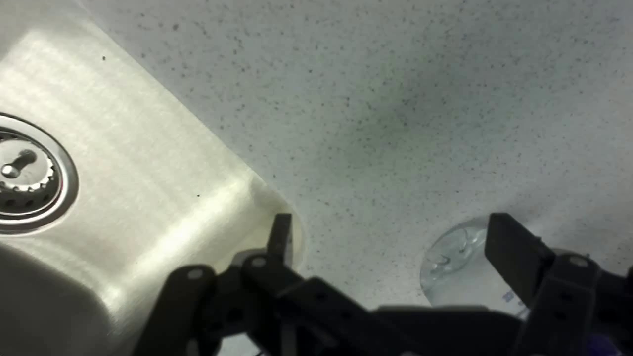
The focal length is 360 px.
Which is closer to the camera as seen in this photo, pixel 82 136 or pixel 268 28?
pixel 268 28

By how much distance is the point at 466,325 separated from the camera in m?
0.090

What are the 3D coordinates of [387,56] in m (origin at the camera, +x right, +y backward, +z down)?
(0.038, -0.197, -0.066)

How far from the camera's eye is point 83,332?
0.394 meters

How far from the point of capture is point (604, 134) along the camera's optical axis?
0.875ft

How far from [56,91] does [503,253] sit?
343mm

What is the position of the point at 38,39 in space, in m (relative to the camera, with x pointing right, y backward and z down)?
(-0.214, -0.278, -0.107)

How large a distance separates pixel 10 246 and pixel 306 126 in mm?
335

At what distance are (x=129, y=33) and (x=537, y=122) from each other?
0.249 metres

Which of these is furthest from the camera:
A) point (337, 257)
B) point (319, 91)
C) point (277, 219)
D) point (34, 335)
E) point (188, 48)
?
point (34, 335)

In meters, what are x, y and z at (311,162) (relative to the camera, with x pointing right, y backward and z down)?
(-0.004, -0.213, -0.009)

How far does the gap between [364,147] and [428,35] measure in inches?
2.76

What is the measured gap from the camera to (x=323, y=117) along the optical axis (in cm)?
20.3

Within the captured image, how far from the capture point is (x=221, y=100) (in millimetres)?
183

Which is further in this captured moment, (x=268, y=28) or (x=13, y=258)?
(x=13, y=258)

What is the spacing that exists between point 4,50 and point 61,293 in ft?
0.786

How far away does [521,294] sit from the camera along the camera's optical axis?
13.3 centimetres

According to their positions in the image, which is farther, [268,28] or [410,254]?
[410,254]

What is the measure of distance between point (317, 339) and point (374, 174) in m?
0.154

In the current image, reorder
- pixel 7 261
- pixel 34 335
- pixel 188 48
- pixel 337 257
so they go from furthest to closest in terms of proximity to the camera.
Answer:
pixel 34 335
pixel 7 261
pixel 337 257
pixel 188 48

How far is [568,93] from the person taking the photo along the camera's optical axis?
0.242 metres

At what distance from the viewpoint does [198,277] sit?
0.106 m

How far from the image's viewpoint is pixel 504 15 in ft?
0.673
